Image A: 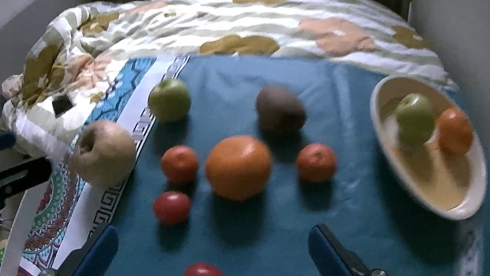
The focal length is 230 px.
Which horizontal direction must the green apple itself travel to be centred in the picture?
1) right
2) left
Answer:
1
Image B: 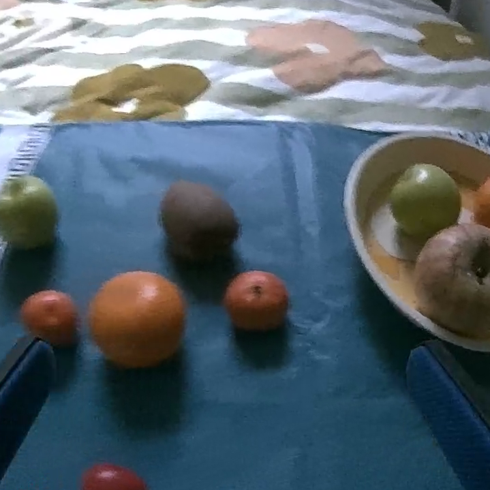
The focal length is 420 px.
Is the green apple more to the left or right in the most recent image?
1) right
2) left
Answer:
2
